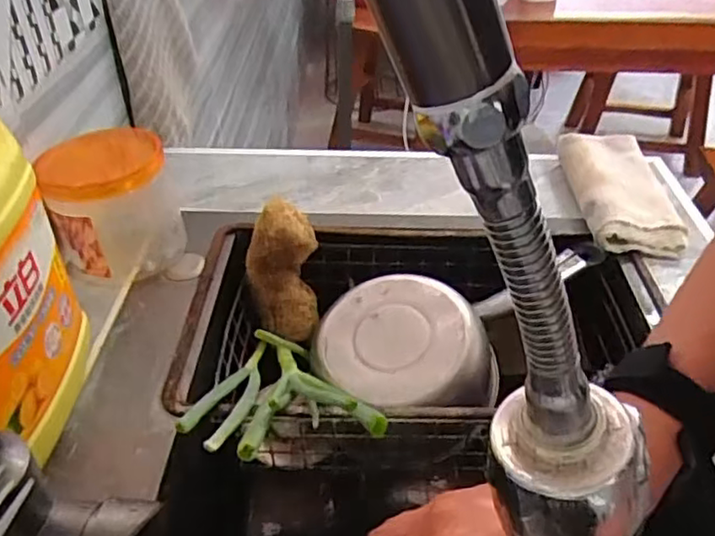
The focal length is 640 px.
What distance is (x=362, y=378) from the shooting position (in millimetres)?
481

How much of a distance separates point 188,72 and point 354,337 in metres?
0.422

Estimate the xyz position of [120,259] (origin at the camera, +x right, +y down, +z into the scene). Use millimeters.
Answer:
(-205, -7, 558)

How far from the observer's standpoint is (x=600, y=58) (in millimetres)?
1234

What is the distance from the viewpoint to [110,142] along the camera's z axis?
1.813 feet

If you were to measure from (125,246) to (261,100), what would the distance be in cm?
119.4

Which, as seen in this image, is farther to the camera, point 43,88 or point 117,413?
point 43,88

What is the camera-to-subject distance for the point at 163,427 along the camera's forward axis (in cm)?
42.8

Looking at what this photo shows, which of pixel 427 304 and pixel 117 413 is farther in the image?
pixel 427 304

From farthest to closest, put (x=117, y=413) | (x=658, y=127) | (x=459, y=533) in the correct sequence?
(x=658, y=127)
(x=117, y=413)
(x=459, y=533)

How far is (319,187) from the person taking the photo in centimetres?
67.5

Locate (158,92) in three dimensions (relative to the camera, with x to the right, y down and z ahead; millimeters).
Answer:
(-219, -193, 704)

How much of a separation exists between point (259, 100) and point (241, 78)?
0.108m

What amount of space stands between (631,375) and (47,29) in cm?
52.5

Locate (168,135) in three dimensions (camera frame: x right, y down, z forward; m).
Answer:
(-0.215, -0.151, 0.728)

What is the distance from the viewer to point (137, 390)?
455mm

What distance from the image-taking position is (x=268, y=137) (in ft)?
5.779

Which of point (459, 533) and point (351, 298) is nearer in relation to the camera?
point (459, 533)

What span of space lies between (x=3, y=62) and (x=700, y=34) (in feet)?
3.948

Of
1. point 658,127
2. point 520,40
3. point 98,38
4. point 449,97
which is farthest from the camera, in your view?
point 658,127

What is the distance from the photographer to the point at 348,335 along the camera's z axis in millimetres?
508

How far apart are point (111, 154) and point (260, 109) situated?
46.53 inches

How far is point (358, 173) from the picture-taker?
69.7 cm
